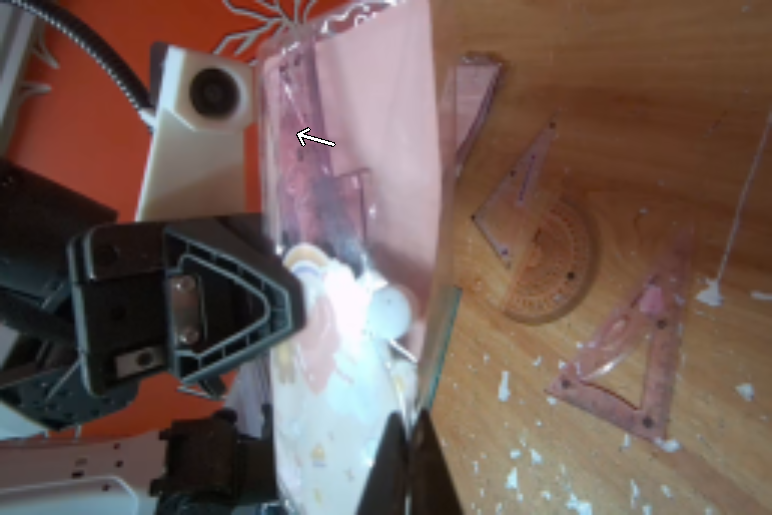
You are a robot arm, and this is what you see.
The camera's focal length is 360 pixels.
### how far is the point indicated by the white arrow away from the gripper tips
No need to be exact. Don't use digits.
Four inches

